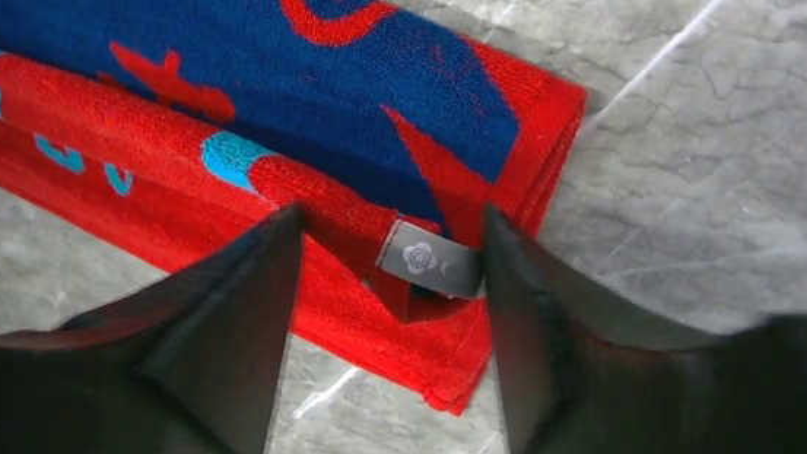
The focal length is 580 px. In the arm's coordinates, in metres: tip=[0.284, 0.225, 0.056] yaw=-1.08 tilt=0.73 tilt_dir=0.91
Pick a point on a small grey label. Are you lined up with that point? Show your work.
Small grey label: pixel (429, 257)
Spot straight below the gripper: (388, 220)
Gap right in the picture ≈ 0.015 m
Gap up in the picture ≈ -0.004 m
Picture right, in the arm's axes = (cos(yaw), sin(yaw)) = (cos(-1.08), sin(-1.08)) = (0.471, -0.882)
Picture up, in the arm's axes = (-sin(yaw), cos(yaw)) = (0.882, 0.471)
Move = gap right × picture right + gap up × picture up = 0.015 × (0.471, -0.882) + (-0.004) × (0.882, 0.471) = (0.004, -0.015) m
New position = tip + move = (0.284, 0.225) + (0.004, -0.015) = (0.288, 0.210) m
Distance to move = √(0.004² + (-0.015)²) = 0.016 m
Lined up (within 0.02 m)? 0.016 < 0.02, so yes
